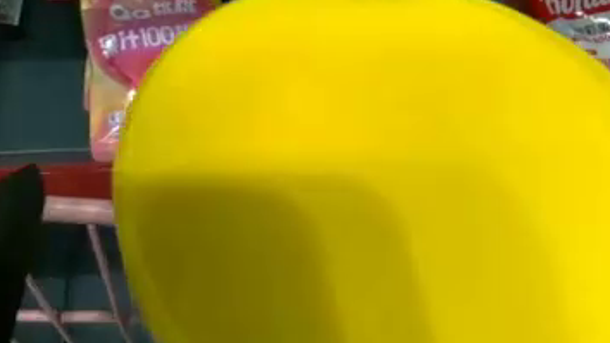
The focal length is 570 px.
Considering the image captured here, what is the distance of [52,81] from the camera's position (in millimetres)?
437

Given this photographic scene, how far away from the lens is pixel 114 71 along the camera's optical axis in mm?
427

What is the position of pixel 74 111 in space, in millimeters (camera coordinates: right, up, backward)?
(-181, 48, -426)

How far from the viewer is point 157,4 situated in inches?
18.28

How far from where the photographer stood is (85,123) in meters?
0.42

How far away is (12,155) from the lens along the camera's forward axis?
1.290 feet

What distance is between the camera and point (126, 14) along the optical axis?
450mm

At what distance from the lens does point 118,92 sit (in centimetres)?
42.2

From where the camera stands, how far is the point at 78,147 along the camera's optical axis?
0.41 m

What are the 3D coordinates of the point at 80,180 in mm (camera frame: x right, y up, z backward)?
(-164, -6, -392)

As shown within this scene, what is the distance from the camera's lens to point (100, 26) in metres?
0.44
